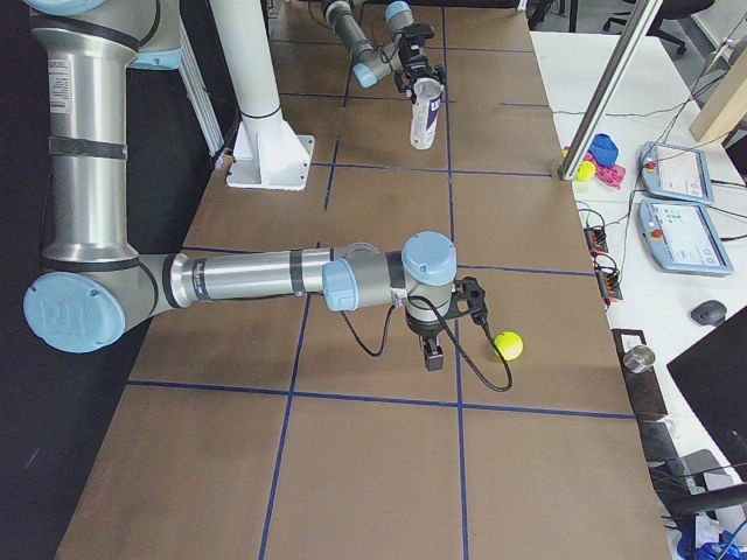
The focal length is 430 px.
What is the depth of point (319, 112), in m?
1.645
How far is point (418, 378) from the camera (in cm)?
104.4
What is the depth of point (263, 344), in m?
1.091
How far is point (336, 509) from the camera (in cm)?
88.6
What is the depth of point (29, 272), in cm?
81.2
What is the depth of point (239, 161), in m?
1.462
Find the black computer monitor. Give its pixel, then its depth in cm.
(712, 375), 88.2 cm
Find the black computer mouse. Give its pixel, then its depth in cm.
(712, 313), 123.3 cm
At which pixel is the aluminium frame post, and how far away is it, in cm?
(642, 20), 101.9 cm
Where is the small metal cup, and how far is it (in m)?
(641, 358), 1.082 m
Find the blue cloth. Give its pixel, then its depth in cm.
(605, 151), 164.8 cm
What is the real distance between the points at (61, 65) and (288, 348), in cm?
73.4
